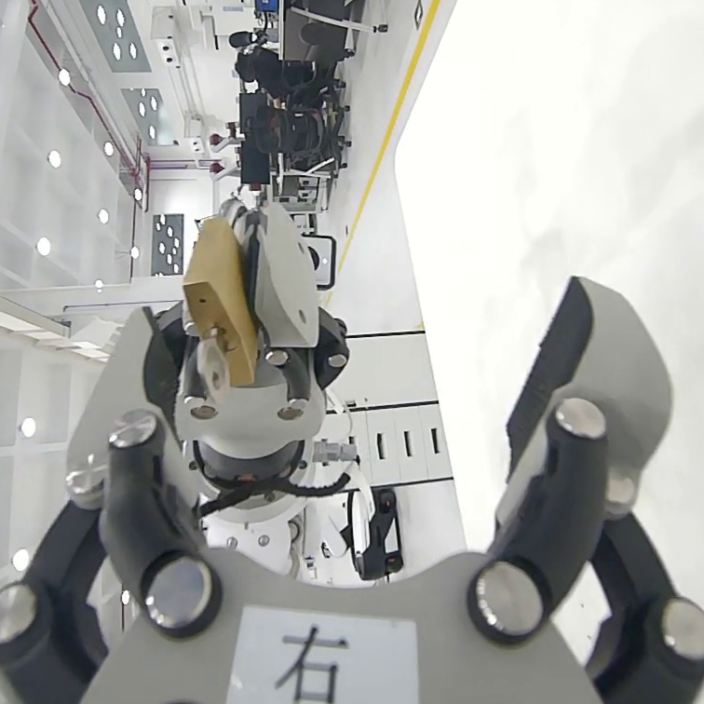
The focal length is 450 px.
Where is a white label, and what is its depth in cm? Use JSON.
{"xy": [300, 667], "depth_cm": 5.0}
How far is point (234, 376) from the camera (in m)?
0.147
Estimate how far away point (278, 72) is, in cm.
451.0
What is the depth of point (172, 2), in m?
5.245
